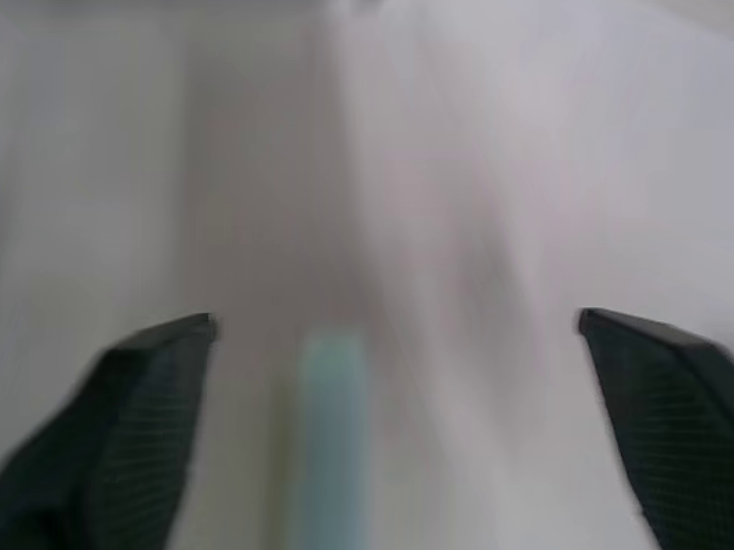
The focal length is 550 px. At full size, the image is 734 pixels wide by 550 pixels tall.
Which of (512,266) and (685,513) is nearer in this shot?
(685,513)

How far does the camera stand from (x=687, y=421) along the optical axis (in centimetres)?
6.8

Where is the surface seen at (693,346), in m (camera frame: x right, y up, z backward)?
(0.044, -0.010, -0.071)

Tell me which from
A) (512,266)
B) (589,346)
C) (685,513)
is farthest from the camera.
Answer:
(512,266)

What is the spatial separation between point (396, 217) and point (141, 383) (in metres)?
0.089

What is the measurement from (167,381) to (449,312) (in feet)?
0.242

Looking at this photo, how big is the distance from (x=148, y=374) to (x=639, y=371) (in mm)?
69

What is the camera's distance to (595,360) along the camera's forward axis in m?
0.094

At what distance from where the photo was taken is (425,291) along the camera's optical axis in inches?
5.29

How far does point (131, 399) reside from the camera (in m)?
0.066

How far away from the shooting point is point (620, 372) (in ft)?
0.280

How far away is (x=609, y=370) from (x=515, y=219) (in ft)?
0.214

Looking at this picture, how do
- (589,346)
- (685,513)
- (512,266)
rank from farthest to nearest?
(512,266) → (589,346) → (685,513)

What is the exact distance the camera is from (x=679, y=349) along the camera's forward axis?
2.80 inches

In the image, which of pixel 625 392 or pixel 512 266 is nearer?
pixel 625 392

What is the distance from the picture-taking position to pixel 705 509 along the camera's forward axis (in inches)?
2.53

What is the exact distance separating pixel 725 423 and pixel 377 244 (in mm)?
91

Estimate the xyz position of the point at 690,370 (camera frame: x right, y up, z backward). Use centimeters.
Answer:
(4.1, -1.2, -6.8)

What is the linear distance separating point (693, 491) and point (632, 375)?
0.062 feet

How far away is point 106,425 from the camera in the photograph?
62 mm

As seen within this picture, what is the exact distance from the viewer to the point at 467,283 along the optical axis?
0.450ft

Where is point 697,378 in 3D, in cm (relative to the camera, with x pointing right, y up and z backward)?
(4.1, -1.3, -6.7)
